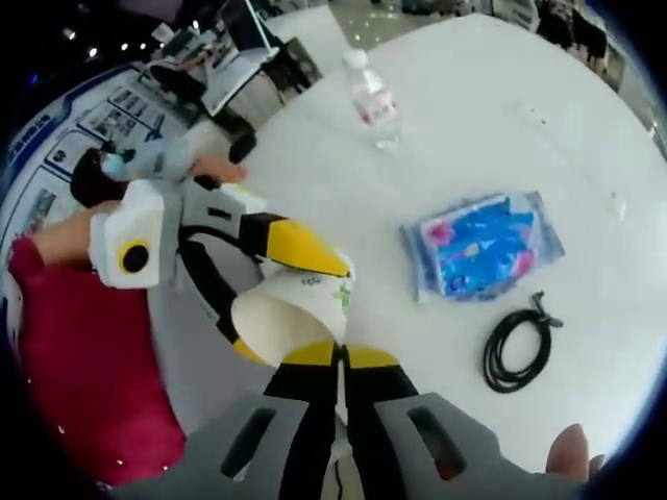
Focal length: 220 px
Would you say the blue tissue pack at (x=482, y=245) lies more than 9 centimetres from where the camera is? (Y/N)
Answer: Y
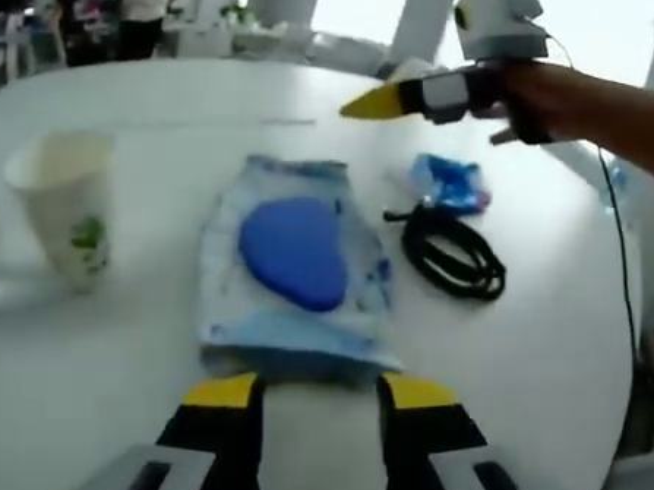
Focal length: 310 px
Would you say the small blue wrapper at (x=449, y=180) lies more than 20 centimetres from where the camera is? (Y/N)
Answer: Y
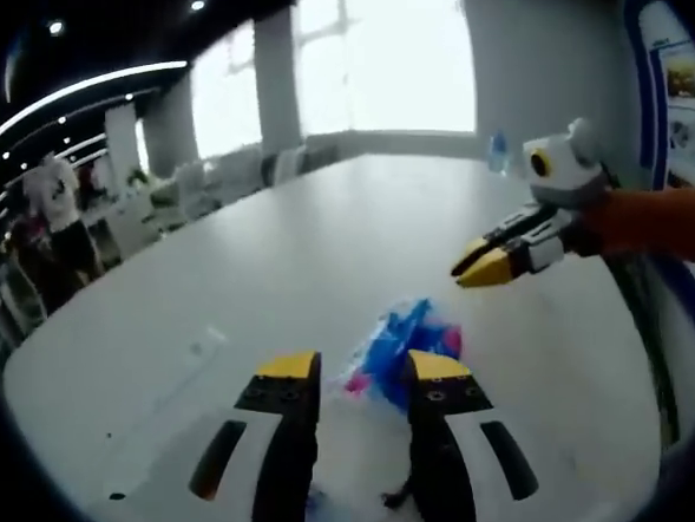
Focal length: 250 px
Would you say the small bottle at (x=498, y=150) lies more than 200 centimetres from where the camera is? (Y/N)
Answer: N
